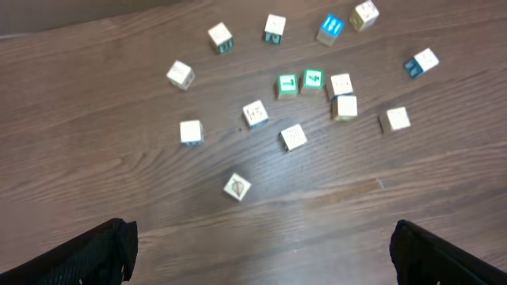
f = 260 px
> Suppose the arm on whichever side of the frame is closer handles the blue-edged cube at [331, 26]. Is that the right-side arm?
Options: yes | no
yes
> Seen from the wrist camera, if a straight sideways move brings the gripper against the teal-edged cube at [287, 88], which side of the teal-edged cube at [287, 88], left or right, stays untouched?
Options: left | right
right
